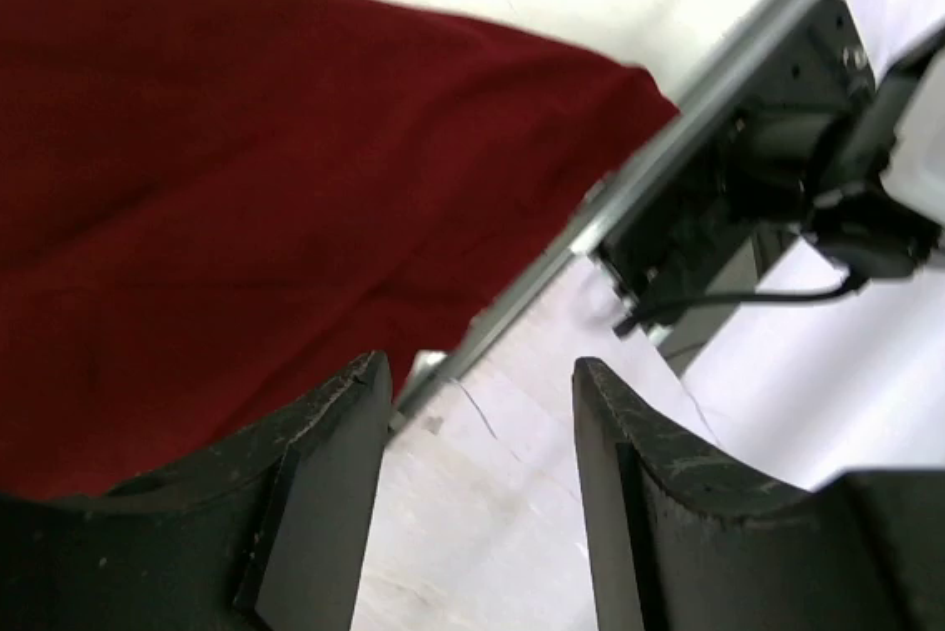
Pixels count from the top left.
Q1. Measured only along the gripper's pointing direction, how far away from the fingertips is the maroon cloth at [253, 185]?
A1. Estimated 3.2 inches.

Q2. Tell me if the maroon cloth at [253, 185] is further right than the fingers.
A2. Nope.

